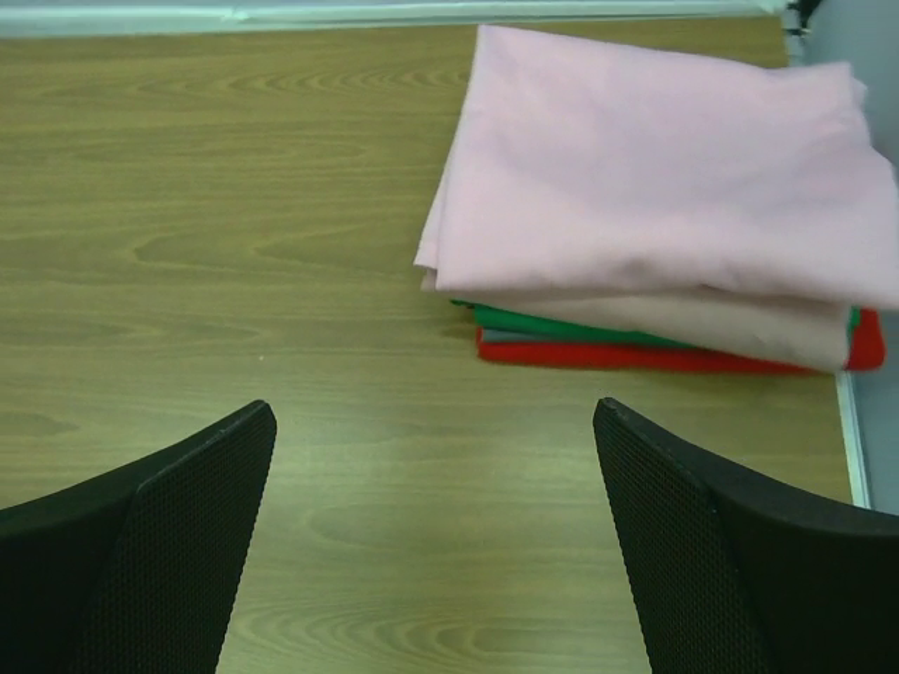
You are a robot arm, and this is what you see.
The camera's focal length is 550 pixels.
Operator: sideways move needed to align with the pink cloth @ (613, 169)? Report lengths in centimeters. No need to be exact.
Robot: right 10 centimeters
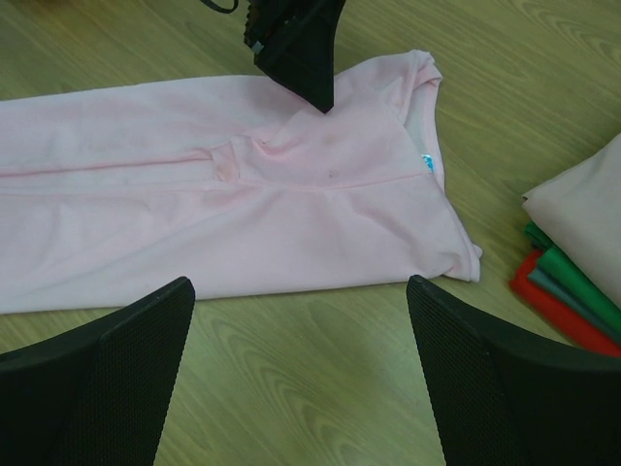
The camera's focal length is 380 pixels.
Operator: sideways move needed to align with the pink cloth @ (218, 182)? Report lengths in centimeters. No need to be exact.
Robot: left 8 centimeters
